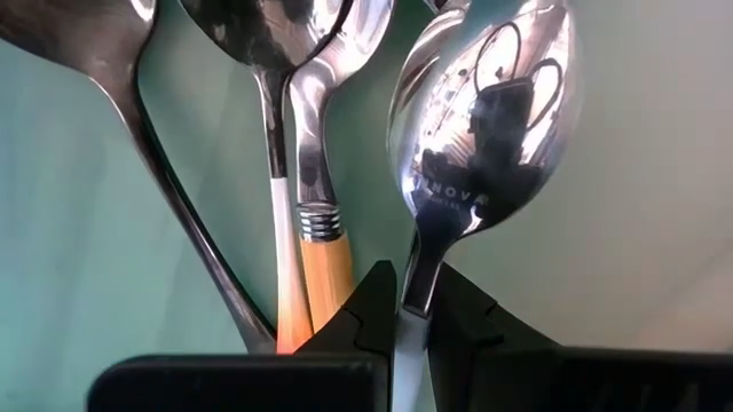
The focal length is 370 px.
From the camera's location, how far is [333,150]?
0.325ft

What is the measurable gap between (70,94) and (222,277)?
61mm

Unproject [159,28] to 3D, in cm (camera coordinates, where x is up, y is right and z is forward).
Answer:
(4.1, -4.8, 8.3)

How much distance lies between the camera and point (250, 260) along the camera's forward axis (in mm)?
116

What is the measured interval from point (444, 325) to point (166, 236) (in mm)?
84

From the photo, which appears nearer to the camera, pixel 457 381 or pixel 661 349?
pixel 457 381

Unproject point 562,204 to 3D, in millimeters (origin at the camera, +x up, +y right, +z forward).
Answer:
(2, 59, 112)

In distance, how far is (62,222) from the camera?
0.104 m

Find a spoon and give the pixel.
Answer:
(481, 126)

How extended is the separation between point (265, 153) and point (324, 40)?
0.034 meters

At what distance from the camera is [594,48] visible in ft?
0.294

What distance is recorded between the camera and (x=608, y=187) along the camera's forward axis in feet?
0.362

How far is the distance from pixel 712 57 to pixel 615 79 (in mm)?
24

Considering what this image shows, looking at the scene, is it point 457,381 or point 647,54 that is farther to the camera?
point 647,54

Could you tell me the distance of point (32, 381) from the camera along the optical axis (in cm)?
13.6

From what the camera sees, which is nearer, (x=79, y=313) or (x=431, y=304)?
(x=431, y=304)

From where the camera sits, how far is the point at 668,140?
0.104m

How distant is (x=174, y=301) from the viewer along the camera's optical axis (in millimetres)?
121
